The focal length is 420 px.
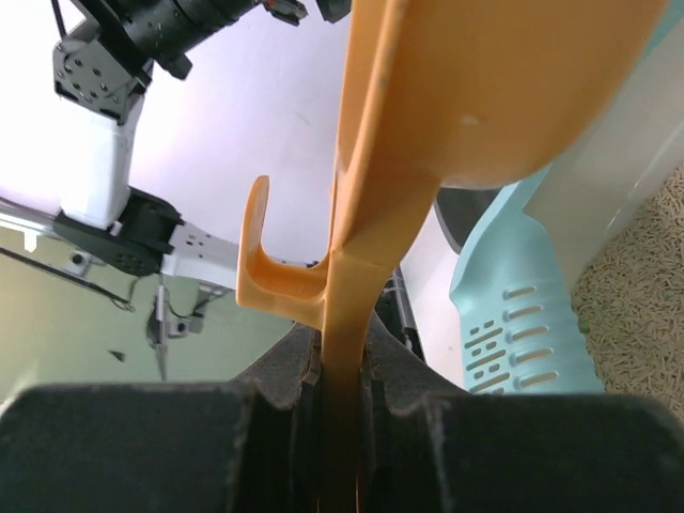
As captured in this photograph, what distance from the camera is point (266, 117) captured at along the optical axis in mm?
781

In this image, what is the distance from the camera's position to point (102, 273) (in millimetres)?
937

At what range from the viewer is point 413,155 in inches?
2.99

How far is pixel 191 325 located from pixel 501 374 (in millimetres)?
972

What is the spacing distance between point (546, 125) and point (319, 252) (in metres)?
0.91

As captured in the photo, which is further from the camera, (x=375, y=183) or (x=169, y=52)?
(x=169, y=52)

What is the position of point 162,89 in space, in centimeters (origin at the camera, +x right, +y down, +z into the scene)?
(-33.0, -30.2, 74.9)

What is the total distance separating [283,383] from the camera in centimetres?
7.8

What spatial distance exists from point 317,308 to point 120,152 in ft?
1.28

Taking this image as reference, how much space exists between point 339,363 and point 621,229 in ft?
0.89

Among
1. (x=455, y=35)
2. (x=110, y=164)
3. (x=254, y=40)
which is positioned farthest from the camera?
(x=254, y=40)

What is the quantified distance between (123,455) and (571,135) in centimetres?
8.0

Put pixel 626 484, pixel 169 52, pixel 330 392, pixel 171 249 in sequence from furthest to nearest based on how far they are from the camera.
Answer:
pixel 171 249, pixel 169 52, pixel 330 392, pixel 626 484

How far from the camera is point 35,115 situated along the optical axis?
750 mm

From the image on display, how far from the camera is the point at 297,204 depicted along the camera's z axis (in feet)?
2.94

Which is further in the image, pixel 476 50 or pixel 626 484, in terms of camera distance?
pixel 476 50

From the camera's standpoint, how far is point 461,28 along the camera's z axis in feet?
0.20

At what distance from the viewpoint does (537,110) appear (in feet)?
0.23

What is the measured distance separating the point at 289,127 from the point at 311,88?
3.40 inches

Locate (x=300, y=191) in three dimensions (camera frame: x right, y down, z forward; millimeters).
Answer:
(-94, -136, 878)

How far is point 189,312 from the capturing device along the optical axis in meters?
1.04

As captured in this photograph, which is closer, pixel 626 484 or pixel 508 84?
pixel 626 484

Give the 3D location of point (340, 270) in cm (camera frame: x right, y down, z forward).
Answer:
(-0.1, 0.3, 9.1)
